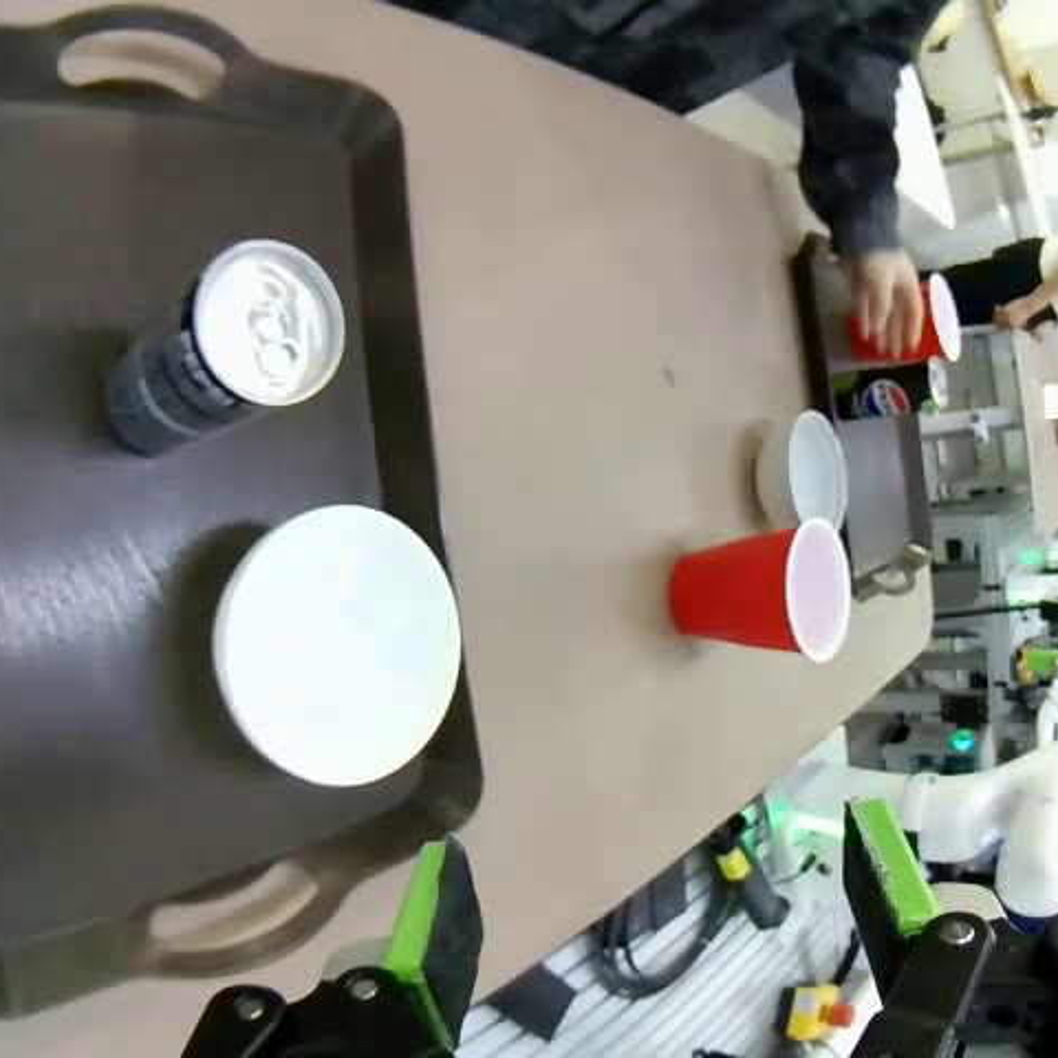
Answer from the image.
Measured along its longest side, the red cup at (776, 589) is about 5.2 inches.
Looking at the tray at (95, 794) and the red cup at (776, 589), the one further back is the red cup.
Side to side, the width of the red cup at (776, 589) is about 3.1 inches.
